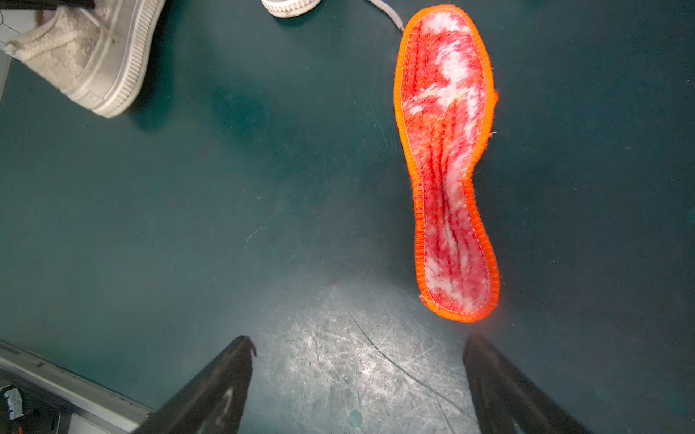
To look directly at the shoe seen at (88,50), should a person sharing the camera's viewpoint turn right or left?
left
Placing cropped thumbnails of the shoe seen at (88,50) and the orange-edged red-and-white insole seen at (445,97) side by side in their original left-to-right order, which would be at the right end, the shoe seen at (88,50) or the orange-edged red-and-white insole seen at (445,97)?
the orange-edged red-and-white insole
